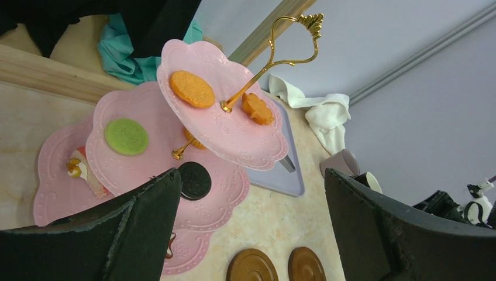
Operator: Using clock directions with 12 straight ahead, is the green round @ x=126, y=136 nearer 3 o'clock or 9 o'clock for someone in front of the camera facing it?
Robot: 3 o'clock
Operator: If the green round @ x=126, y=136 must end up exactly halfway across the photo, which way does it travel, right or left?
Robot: right
